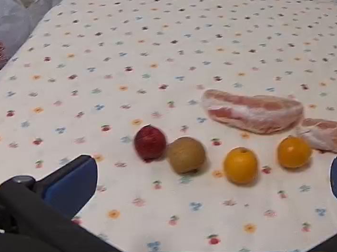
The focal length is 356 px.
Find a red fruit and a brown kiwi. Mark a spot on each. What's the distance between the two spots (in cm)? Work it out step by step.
Red fruit: pixel (150, 142), depth ≈ 24.6 cm
Brown kiwi: pixel (187, 155), depth ≈ 23.6 cm
Gap across the image ≈ 2.8 cm
Depth gap = 24.6 - 23.6 = 1.0 cm
Total distance = √(gap across the image² + depth gap²) = √(2.8² + 1.0²) = 3.0 cm
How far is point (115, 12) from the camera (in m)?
0.44
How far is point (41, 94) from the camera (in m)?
0.29
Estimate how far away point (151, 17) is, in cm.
43.8
